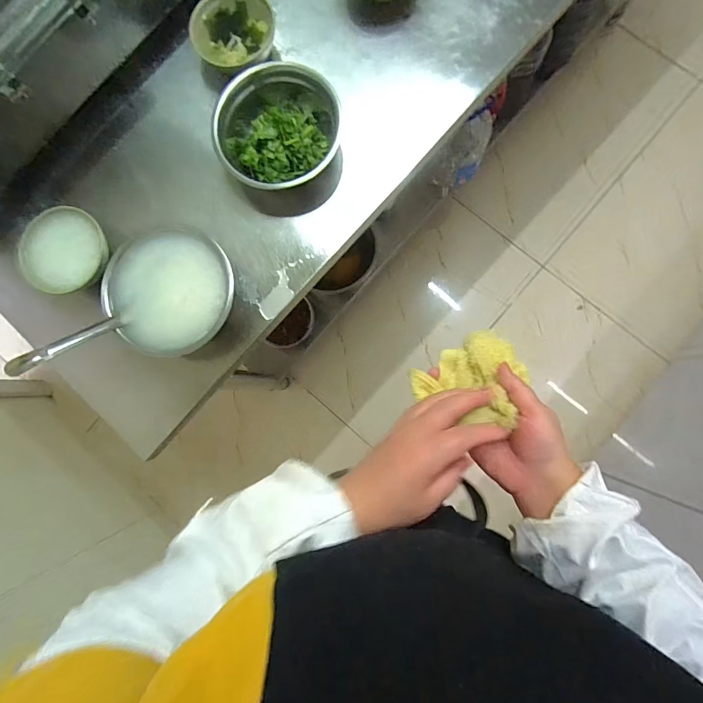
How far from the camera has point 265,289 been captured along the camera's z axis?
0.555 m

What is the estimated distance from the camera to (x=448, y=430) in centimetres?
33.2

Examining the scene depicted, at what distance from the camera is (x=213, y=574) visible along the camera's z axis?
29.3 cm

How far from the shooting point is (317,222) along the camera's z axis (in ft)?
1.827

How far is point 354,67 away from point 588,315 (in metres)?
1.052

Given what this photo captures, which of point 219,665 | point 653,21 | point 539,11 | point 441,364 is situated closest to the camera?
point 219,665

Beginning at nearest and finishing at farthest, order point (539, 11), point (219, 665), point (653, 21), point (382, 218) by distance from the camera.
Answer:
point (219, 665) < point (539, 11) < point (382, 218) < point (653, 21)

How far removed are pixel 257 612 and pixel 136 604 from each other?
132 millimetres

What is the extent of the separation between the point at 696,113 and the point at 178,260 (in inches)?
66.08

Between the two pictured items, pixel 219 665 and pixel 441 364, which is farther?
pixel 441 364

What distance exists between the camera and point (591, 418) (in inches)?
48.42

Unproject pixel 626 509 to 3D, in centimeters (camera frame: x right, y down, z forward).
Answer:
(21.4, 12.3, 31.2)

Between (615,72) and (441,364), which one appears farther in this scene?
(615,72)

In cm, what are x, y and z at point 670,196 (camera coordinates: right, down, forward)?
(98.2, -47.7, 123.7)

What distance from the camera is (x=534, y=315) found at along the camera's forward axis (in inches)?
50.39

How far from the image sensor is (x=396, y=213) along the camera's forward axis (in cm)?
114.0

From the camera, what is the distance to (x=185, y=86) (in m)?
0.590

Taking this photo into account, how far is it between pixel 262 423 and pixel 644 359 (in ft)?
3.930

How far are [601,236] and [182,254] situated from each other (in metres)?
1.280

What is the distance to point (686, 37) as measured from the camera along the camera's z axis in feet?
4.209

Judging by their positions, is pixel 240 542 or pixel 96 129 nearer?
pixel 240 542

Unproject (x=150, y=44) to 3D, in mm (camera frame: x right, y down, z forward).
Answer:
(-293, -447, 585)

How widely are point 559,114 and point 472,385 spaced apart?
52.11 inches
